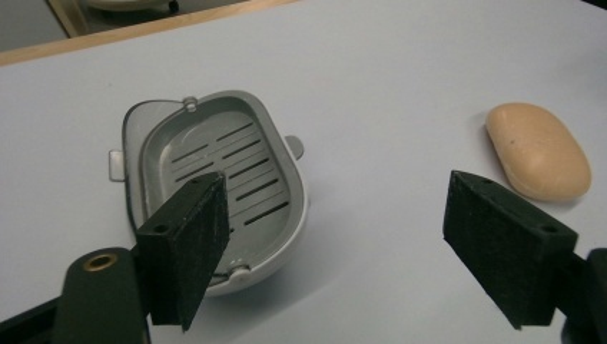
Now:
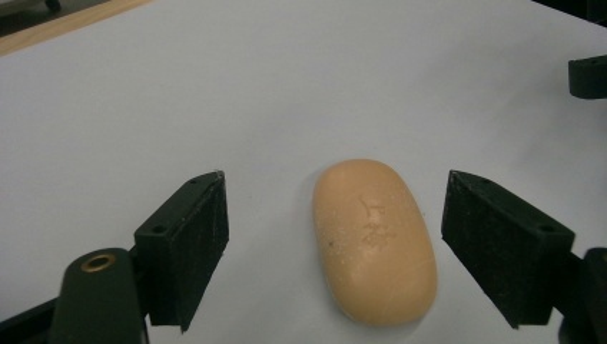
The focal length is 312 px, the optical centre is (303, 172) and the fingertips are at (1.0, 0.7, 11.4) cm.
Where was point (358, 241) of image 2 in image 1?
[534, 142]
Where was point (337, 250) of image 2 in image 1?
[517, 145]
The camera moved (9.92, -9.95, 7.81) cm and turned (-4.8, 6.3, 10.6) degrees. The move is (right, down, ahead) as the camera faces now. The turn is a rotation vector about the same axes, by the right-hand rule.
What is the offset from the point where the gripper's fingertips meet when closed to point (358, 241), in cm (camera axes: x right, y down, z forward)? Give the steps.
Same point in image 1: (534, 142)
Lens distortion: small
With the camera's turn undone = (534, 142) rotated by (4.8, -6.3, -10.6) degrees = (477, 82)
Parallax in y = 82 - 241 = -159 px
Pixels from centre = 82 - 172 = -90 px
Depth = (focal length * move down - pixels from centre * move ahead) / parallax = (312 * (-9.95) - (-90) * 7.81) / (-159) = (-3104.4 - (-702.9)) / (-159) = -2401.5 / (-159) = 15.1 cm
Right of the camera = (x - centre x) * depth / focal length = (358 - 303) * 15.1 / 312 = 2.7 cm
Down from the camera = (y - centre y) * depth / focal length = (241 - 172) * 15.1 / 312 = 3.3 cm
Offset = (right, down, depth) - fingertips = (2.7, 3.3, 15.1) - (1.0, 0.7, 11.4) = (1.7, 2.6, 3.7) cm
Between the fingers? no
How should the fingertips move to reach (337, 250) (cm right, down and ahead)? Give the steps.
Same point in image 1: (517, 145)
Lens distortion: small
With the camera's turn undone = (517, 145) rotated by (4.8, -6.3, -10.6) degrees = (463, 87)
Parallax in y = 87 - 250 = -163 px
Pixels from centre = 87 - 172 = -85 px
Depth = (focal length * move down - pixels from centre * move ahead) / parallax = (312 * (-9.95) - (-85) * 7.81) / (-163) = (-3104.4 - (-663.85)) / (-163) = -2440.55 / (-163) = 15.0 cm
Right of the camera = (x - centre x) * depth / focal length = (337 - 303) * 15.0 / 312 = 1.6 cm
Down from the camera = (y - centre y) * depth / focal length = (250 - 172) * 15.0 / 312 = 3.8 cm
Offset = (right, down, depth) - fingertips = (1.6, 3.8, 15.0) - (1.0, 0.7, 11.4) = (0.6, 3.1, 3.6) cm
Between the fingers? no
